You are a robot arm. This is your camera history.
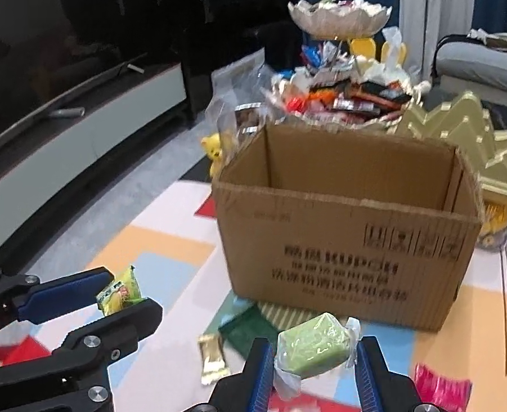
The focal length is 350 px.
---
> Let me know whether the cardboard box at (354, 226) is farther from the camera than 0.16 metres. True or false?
True
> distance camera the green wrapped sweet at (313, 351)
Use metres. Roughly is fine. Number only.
0.1
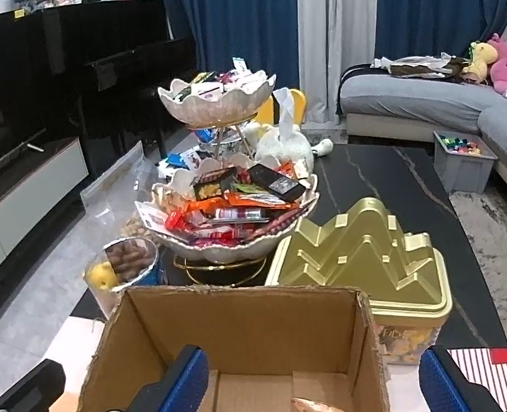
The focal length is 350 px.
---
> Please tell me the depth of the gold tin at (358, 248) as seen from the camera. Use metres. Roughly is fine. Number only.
0.3
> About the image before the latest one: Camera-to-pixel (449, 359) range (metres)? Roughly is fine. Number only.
0.3
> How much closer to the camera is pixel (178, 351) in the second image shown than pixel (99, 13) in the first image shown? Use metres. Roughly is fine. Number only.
1.1
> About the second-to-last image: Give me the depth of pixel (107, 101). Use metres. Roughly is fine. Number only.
1.4
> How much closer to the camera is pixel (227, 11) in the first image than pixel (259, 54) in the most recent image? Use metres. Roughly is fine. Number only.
0.7
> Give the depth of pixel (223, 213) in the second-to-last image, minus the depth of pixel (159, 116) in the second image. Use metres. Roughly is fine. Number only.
-1.7
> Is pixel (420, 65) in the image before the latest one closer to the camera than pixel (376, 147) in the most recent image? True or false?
False
